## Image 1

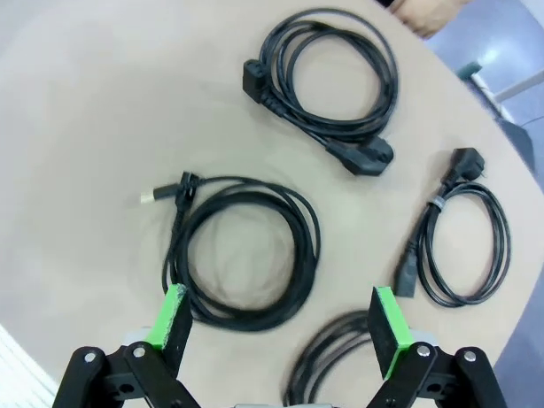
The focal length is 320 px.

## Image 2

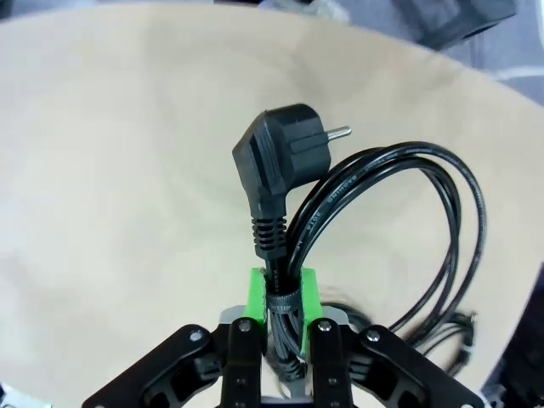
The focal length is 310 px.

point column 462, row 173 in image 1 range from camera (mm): 317
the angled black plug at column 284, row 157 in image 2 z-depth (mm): 118
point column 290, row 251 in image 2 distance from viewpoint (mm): 135
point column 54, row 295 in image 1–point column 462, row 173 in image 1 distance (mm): 452
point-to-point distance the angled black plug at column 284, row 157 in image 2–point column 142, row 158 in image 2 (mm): 204
